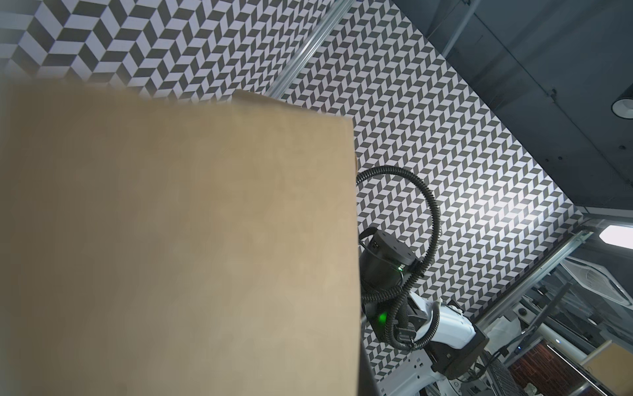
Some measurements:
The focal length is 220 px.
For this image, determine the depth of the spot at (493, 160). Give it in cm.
About 73.6 cm.
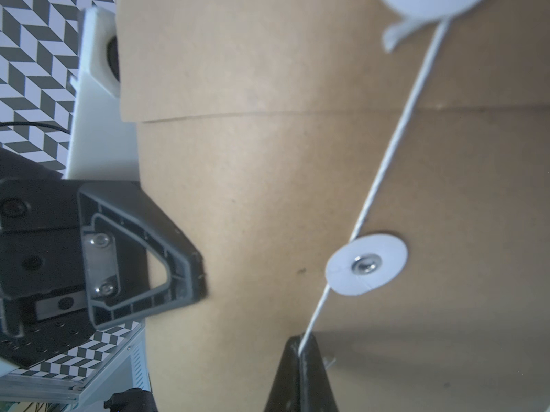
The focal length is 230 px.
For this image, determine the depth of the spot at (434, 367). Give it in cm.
About 9.2 cm.
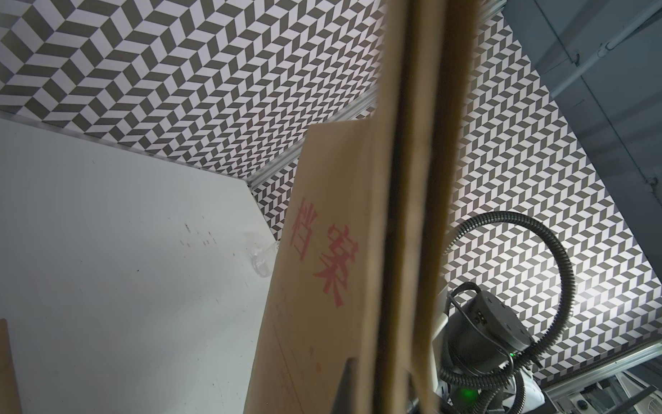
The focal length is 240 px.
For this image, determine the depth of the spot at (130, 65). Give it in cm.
About 40.9 cm.
